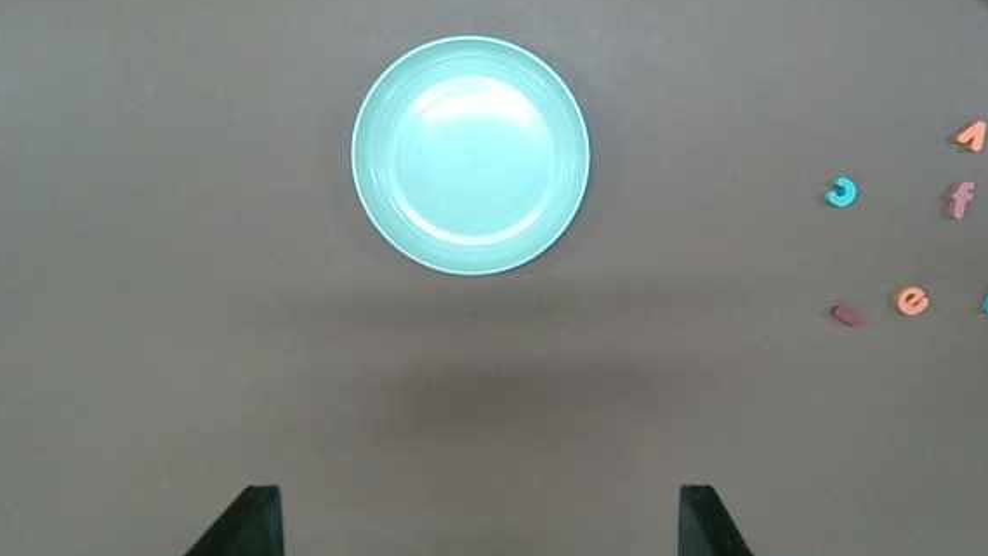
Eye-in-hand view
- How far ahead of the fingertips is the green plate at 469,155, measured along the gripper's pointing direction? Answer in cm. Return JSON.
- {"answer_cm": 42.4}
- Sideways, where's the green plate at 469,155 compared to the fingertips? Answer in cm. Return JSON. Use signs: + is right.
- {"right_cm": -3.8}
